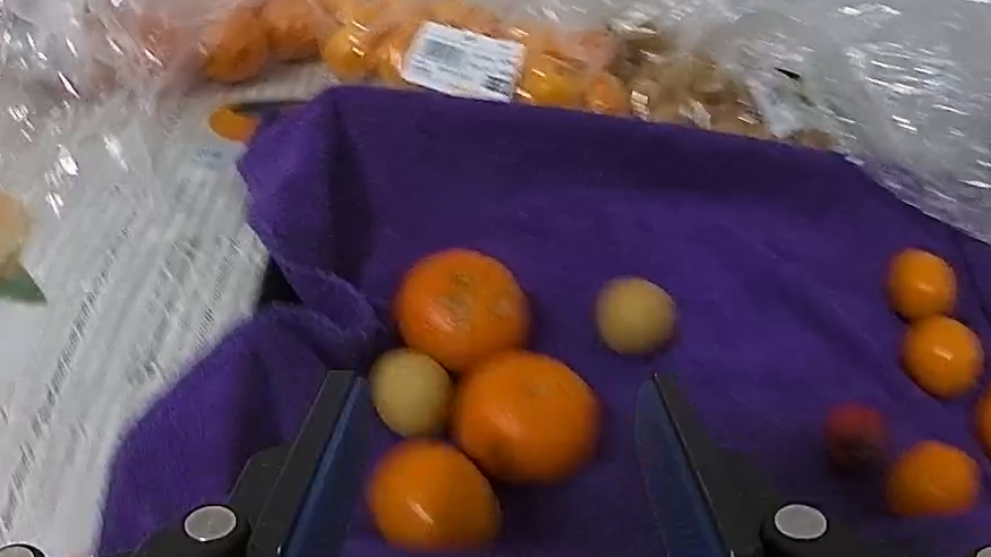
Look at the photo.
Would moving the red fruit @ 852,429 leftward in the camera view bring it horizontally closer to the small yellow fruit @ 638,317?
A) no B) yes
B
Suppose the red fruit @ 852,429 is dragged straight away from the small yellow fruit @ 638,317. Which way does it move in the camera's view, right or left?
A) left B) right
B
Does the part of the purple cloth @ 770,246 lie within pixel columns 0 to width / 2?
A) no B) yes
A
